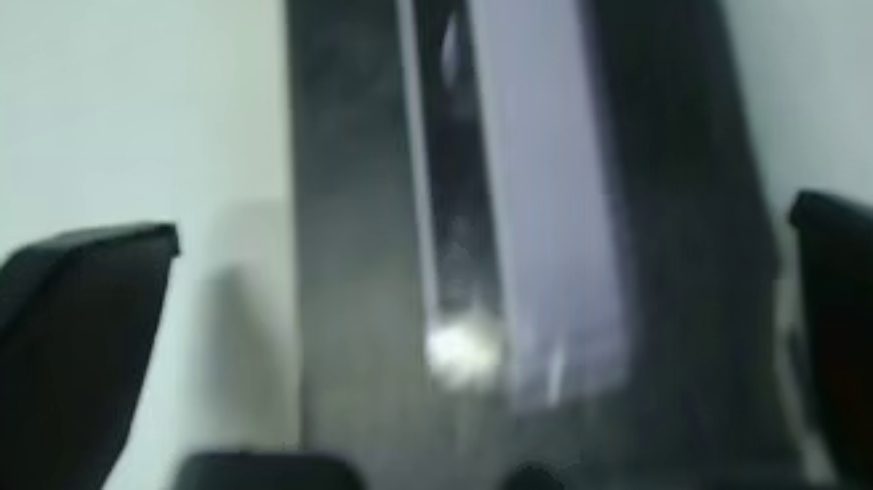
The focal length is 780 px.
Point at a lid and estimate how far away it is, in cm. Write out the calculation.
Pixel: (517, 161)
Endpoints: (292, 125), (738, 89)
Apparent size = √((738 - 292)² + (125 - 89)²) = 447 px
Real size ≈ 6.0 cm
Depth = focal length × real size / apparent size = 780 × 6.0 / 447 = 10.5 cm
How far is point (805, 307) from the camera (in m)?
0.102
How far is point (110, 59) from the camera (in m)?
0.147
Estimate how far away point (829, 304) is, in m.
0.098
